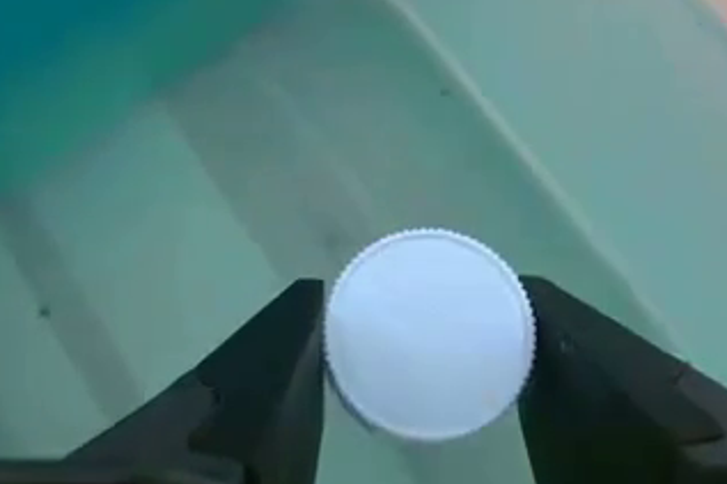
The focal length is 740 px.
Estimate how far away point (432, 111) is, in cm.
16.3
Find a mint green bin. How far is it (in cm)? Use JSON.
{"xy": [317, 28], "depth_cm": 16.7}
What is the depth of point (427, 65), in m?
0.166
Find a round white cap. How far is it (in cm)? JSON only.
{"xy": [430, 315], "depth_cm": 9.2}
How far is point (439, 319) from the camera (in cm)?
9.1
